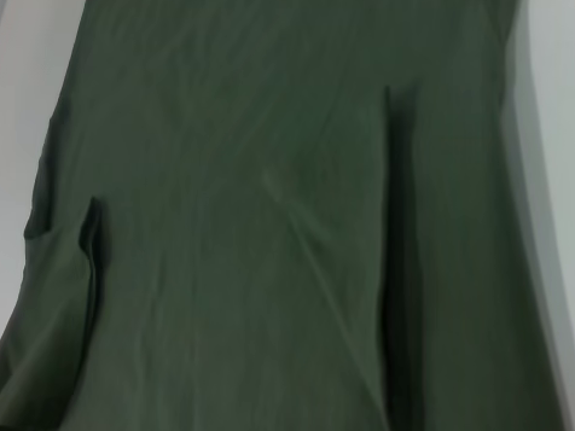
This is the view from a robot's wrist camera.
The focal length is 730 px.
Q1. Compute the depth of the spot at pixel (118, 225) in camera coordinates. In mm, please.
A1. About 514mm from the camera.

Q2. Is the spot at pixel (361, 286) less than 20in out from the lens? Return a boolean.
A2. true

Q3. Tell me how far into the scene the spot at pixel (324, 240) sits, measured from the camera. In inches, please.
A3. Depth: 12.8in.

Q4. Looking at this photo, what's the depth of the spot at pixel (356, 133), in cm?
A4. 33.6cm from the camera.

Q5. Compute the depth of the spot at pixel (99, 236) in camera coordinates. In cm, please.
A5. Close to 53.2cm.

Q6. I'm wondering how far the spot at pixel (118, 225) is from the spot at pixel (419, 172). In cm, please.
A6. My estimate is 27.9cm.

